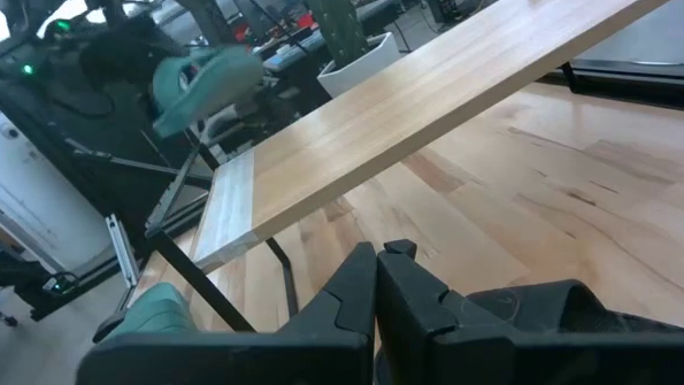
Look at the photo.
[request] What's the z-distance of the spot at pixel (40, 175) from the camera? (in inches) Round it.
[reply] 135 in
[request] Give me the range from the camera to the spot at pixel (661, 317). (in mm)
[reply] 214 mm
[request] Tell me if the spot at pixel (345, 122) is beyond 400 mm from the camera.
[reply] no
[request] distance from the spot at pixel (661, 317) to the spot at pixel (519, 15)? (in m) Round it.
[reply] 0.25 m
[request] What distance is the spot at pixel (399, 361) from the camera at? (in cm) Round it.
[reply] 8 cm
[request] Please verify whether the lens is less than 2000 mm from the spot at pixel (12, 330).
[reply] no
